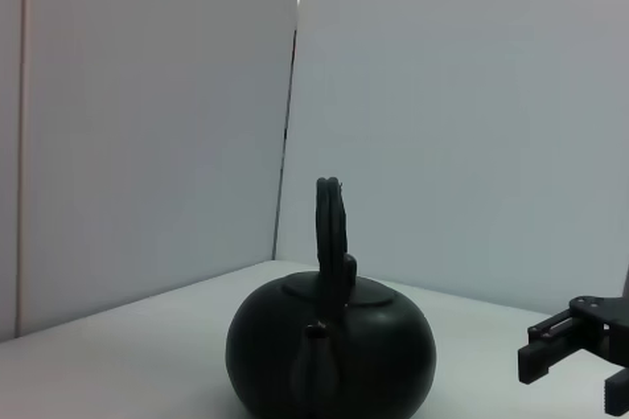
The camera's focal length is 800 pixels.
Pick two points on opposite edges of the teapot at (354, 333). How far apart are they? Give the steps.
Physical size ≈ 12.1 cm
Endpoints: (269, 281), (432, 382)
Apparent size = √((432 − 269)² + (382 − 281)²) = 192 px
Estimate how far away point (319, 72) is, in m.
0.910
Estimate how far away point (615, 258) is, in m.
0.833
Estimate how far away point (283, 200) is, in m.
0.954
